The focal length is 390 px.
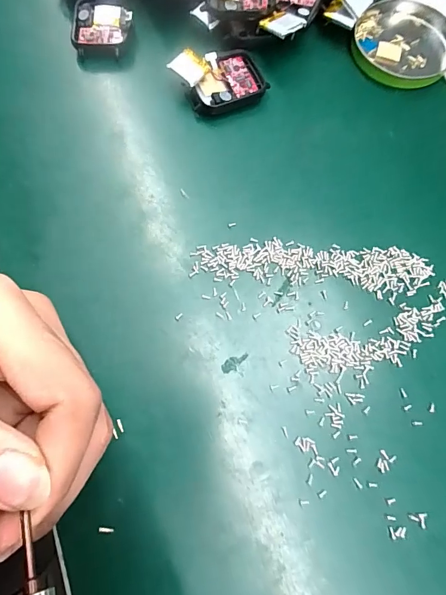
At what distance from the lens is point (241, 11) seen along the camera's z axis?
0.759 ft

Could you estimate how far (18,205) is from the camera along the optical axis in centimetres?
20.9

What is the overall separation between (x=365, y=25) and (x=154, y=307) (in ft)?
0.784

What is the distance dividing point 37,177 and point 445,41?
279mm

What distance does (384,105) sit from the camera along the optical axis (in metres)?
0.247

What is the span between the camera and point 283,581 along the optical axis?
0.177 m

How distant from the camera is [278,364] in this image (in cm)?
19.9

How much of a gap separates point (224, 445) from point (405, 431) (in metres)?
0.086

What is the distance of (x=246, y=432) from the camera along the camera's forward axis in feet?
0.627

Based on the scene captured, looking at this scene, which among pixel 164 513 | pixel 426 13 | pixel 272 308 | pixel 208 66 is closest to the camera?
pixel 164 513

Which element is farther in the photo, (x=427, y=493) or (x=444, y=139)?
(x=444, y=139)

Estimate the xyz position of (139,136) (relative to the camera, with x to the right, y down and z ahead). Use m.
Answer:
(-0.051, -0.099, 0.230)

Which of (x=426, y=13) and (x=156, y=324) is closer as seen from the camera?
(x=156, y=324)

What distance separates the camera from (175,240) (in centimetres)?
21.3

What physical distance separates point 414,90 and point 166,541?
29.2cm

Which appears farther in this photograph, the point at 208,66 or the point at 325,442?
the point at 208,66

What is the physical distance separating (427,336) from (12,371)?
19.1 cm

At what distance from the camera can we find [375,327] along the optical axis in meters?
0.207

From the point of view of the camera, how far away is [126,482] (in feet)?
0.597

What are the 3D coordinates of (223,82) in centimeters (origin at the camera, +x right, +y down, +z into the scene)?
(0.0, -13.4, 23.5)

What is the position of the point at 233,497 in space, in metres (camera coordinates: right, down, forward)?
(0.004, 0.090, 0.184)

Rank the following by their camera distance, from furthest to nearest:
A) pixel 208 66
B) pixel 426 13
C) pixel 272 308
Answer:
pixel 426 13, pixel 208 66, pixel 272 308
